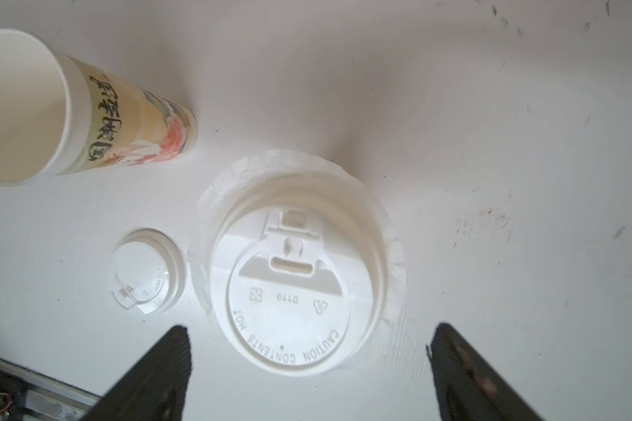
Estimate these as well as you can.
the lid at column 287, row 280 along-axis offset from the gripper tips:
5.1 cm
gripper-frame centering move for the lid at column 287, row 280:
left: 1.0 cm, down: 2.7 cm
